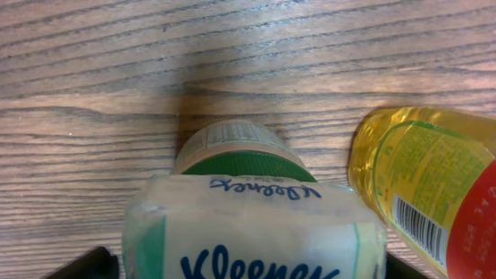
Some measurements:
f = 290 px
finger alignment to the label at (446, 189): Right: 0.075 m, up: 0.020 m
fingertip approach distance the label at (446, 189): 0.014 m
